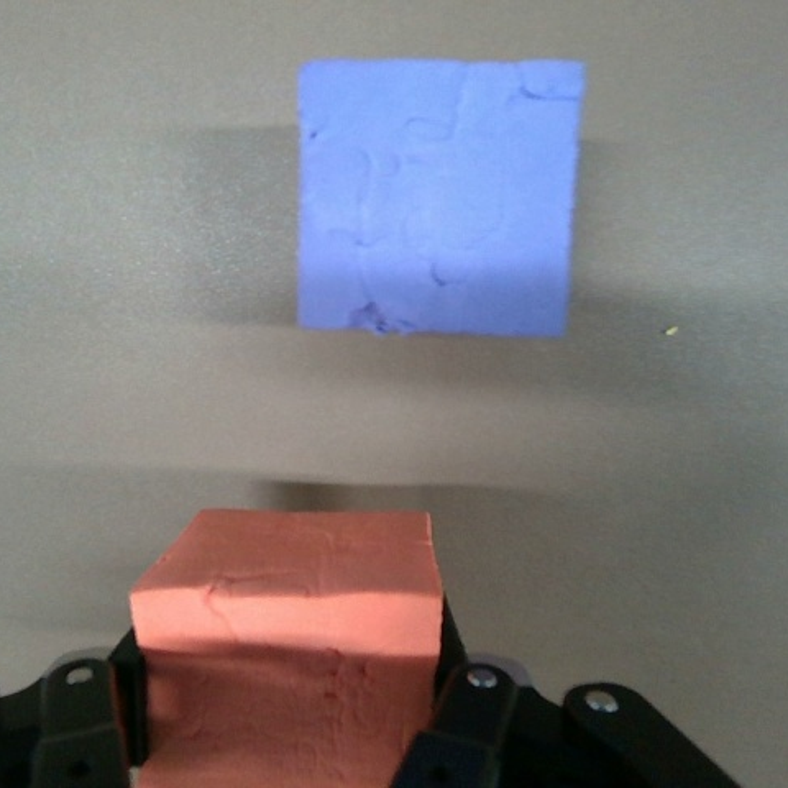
distance between the purple-blue cube located at (440, 199) and the orange block located at (288, 649): 10.0 cm.
the purple-blue cube located at (440, 199) breadth: 6.1 cm.
